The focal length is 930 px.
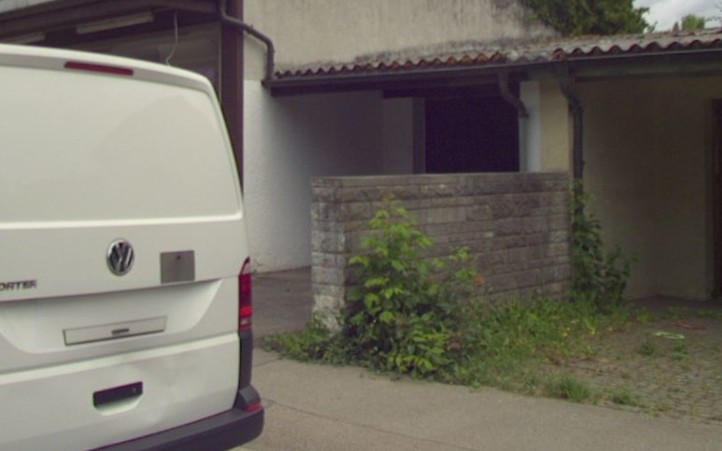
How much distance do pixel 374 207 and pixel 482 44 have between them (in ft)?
38.4

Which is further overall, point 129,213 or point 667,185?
point 667,185

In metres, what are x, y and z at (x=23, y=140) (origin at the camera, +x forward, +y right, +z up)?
(2.18, -0.82, 0.20)

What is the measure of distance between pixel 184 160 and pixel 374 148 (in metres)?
1.05

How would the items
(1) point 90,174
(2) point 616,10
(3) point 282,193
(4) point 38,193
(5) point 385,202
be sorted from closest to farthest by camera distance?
(4) point 38,193 → (1) point 90,174 → (3) point 282,193 → (5) point 385,202 → (2) point 616,10

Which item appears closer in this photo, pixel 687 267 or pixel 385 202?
pixel 385 202

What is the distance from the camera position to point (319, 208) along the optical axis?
10.1 feet

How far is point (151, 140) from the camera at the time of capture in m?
2.52

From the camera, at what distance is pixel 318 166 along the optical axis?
3.09 m

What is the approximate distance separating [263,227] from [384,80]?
899cm

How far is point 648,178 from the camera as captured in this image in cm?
1051

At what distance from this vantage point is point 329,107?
10.6ft

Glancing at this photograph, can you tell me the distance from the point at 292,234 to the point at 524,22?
13414mm

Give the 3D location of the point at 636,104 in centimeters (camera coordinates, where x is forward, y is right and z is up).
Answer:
(1003, 287, 126)

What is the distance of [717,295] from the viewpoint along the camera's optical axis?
10353 millimetres

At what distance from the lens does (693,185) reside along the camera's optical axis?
33.4 feet

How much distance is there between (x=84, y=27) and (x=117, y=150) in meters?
9.03

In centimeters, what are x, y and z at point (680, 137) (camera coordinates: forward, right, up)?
(1025, 338, 93)

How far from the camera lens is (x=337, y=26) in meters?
12.0

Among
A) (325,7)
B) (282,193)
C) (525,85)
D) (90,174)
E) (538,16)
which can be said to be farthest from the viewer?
(538,16)

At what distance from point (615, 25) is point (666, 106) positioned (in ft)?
24.3

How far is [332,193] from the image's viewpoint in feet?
10.3
